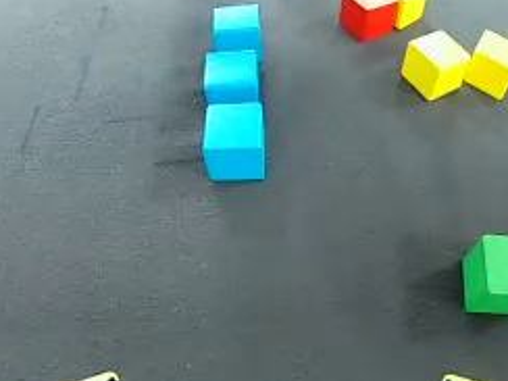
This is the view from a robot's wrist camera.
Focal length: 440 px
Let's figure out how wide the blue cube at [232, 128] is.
Approx. 1.2 inches

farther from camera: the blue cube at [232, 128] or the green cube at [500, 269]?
The blue cube

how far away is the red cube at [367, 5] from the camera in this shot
Approx. 10.7 inches

